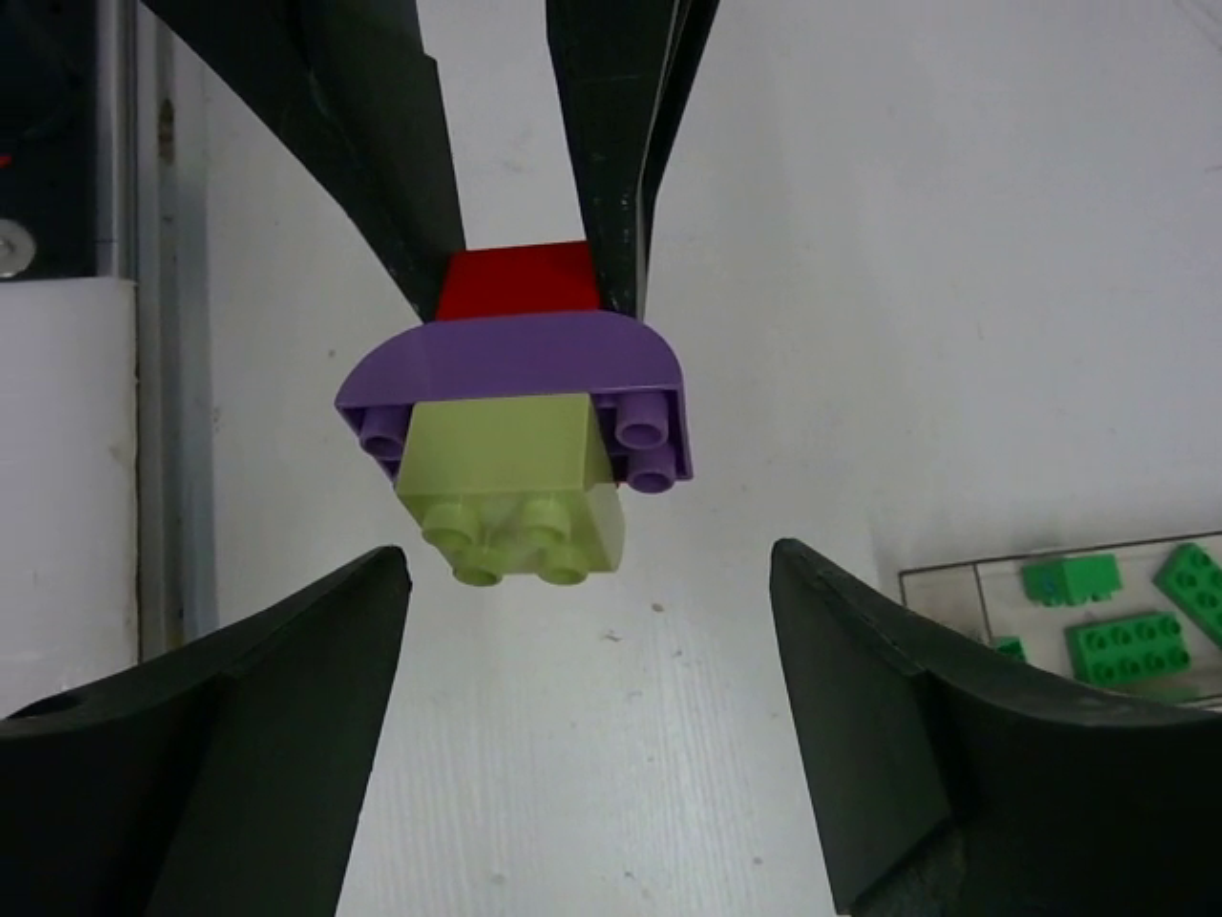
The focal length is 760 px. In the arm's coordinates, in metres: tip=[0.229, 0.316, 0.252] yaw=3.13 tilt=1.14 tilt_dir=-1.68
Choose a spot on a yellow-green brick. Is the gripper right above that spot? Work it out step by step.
Yellow-green brick: at (506, 486)
Going straight down, the gripper lands at: (588, 561)
Gap right in the image ≈ -0.017 m
Gap up in the image ≈ 0.009 m
Image right, in the arm's axes = (cos(yaw), sin(yaw)) = (cos(3.13), sin(3.13)) = (-1.000, 0.012)
Image up, in the arm's axes = (-sin(yaw), cos(yaw)) = (-0.012, -1.000)
Move = gap right · image right + gap up · image up = -0.017 · (-1.000, 0.012) + 0.009 · (-0.012, -1.000) = (0.017, -0.009) m
Goal = tip + move = (0.229, 0.316) + (0.017, -0.009) = (0.246, 0.307) m
Distance to move = √(0.017² + (-0.009)²) = 0.019 m
Lined up (within 0.02 m)? 0.019 < 0.02, so yes
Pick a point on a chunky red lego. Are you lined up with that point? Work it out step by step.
Chunky red lego: at (524, 277)
Going straight down, the gripper lands at: (588, 561)
Gap right in the image ≈ -0.015 m
Gap up in the image ≈ 0.055 m
Image right, in the arm's axes = (cos(yaw), sin(yaw)) = (cos(3.13), sin(3.13)) = (-1.000, 0.012)
Image up, in the arm's axes = (-sin(yaw), cos(yaw)) = (-0.012, -1.000)
Move = gap right · image right + gap up · image up = -0.015 · (-1.000, 0.012) + 0.055 · (-0.012, -1.000) = (0.014, -0.055) m
Goal = tip + move = (0.229, 0.316) + (0.014, -0.055) = (0.243, 0.261) m
Distance to move = √(0.014² + (-0.055)²) = 0.057 m
Lined up (within 0.02 m)? 0.057 ≥ 0.02, so no
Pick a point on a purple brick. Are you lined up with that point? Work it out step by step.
Purple brick: at (604, 354)
Going straight down, the gripper lands at: (588, 561)
Gap right in the image ≈ 0.000 m
Gap up in the image ≈ 0.035 m
Image right, in the arm's axes = (cos(yaw), sin(yaw)) = (cos(3.13), sin(3.13)) = (-1.000, 0.012)
Image up, in the arm's axes = (-sin(yaw), cos(yaw)) = (-0.012, -1.000)
Move = gap right · image right + gap up · image up = 0.000 · (-1.000, 0.012) + 0.035 · (-0.012, -1.000) = (0.000, -0.035) m
Goal = tip + move = (0.229, 0.316) + (0.000, -0.035) = (0.229, 0.281) m
Distance to move = √(0.000² + (-0.035)²) = 0.035 m
Lined up (within 0.02 m)? 0.035 ≥ 0.02, so no
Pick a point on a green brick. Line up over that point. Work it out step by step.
Green brick: at (1190, 577)
Going straight down, the gripper lands at: (588, 561)
Gap right in the image ≈ 0.370 m
Gap up in the image ≈ 0.022 m (measured parallel to the ground, though from here the point appears below the landing spot)
Image right, in the arm's axes = (cos(yaw), sin(yaw)) = (cos(3.13), sin(3.13)) = (-1.000, 0.012)
Image up, in the arm's axes = (-sin(yaw), cos(yaw)) = (-0.012, -1.000)
Move = gap right · image right + gap up · image up = 0.370 · (-1.000, 0.012) + 0.022 · (-0.012, -1.000) = (-0.370, -0.018) m
Goal = tip + move = (0.229, 0.316) + (-0.370, -0.018) = (-0.141, 0.298) m
Distance to move = √((-0.370)² + (-0.018)²) = 0.370 m
Lined up before moving (within 0.02 m)? 0.370 ≥ 0.02, so no
